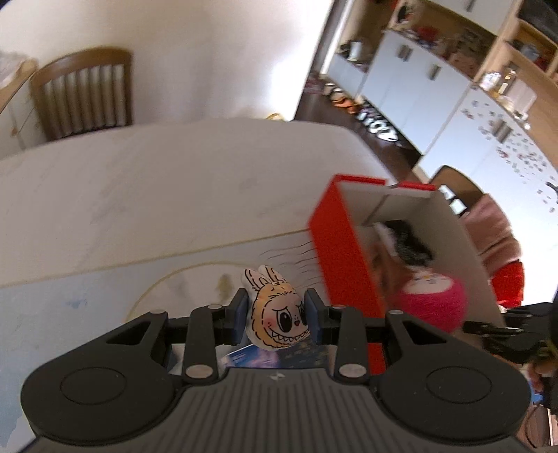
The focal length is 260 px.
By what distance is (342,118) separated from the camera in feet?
7.224

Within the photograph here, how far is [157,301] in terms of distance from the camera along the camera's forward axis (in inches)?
10.62

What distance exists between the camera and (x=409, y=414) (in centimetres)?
4.1

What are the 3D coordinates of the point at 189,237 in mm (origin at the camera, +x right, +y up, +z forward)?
(-113, -7, 327)

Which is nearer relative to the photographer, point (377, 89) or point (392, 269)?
point (392, 269)

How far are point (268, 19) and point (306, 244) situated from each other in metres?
1.021

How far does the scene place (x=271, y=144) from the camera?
47.8 centimetres

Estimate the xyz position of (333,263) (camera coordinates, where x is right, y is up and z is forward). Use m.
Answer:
(0.067, -0.037, 0.303)

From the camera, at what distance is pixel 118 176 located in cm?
35.2

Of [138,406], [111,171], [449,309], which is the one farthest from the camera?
[111,171]

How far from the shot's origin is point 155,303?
267mm

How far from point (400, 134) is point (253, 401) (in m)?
2.440

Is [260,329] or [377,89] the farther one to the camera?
[377,89]

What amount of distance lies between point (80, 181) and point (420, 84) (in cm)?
222.5

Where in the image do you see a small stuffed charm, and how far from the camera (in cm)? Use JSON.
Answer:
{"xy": [276, 314], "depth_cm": 13.1}

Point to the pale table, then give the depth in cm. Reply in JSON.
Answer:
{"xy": [140, 195], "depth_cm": 34.3}

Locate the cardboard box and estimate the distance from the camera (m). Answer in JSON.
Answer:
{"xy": [344, 258], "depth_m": 0.277}

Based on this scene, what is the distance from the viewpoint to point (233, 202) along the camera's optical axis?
1.234ft

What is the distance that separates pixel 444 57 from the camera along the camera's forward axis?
1463 mm

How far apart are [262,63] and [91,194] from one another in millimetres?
1015
